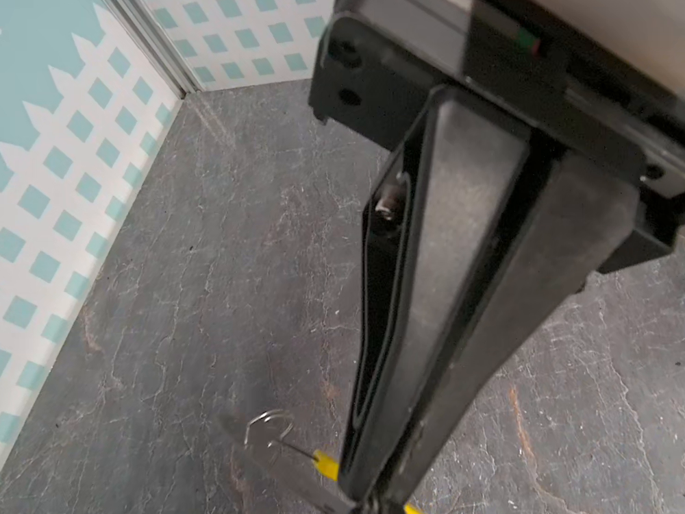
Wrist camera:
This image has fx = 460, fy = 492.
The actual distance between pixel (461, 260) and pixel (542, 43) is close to 1.9 inches.
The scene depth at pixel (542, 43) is 3.9 inches.
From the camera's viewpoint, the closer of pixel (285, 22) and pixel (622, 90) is pixel (622, 90).
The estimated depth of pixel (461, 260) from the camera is 3.6 inches.
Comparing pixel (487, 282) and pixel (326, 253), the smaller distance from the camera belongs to pixel (487, 282).
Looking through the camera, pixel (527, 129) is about 3.6 inches away.
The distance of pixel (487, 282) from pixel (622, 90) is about 2.0 inches.
